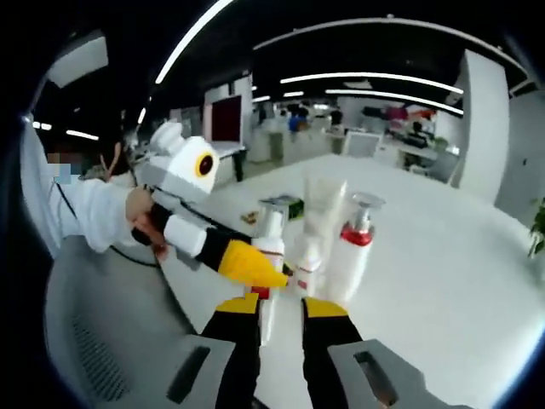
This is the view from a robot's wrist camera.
Is the point at (335, 95) or the frosted tube at (321, 216) the nearer one?

Closer: the frosted tube at (321, 216)

Kindly provide the distance between the point at (277, 219) and the point at (420, 288).

The distance is about 30.3cm.

Estimate how far from the lens the red-collared pump bottle at (349, 247) is.

The red-collared pump bottle at (349, 247) sits about 19.9cm away.

Camera-to-point at (277, 219) range?

About 14.9cm.

